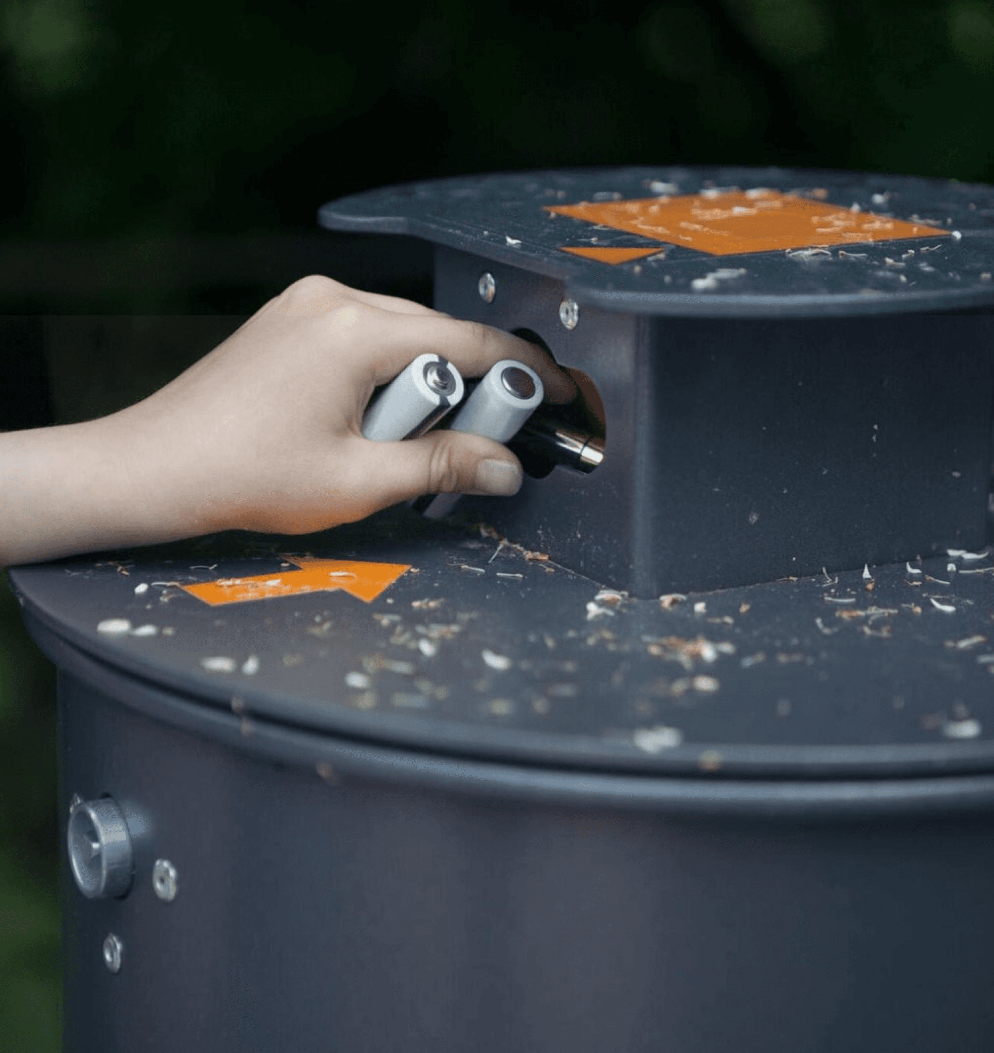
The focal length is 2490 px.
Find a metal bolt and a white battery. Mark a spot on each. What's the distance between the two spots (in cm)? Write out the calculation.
Metal bolt: at (99, 849), depth ≈ 60.4 cm
White battery: at (494, 413), depth ≈ 64.7 cm
Gap across the image ≈ 14.4 cm
Depth gap = 64.7 - 60.4 = 4.3 cm
Total distance = sqrt(gap across the image^2 + depth gap^2) = sqrt(14.4^2 + 4.3^2) = 15.0 cm
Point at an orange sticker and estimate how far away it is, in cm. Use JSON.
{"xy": [741, 221], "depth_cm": 67.6}
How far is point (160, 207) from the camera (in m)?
0.879
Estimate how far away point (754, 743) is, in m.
0.530
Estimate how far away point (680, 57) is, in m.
0.888
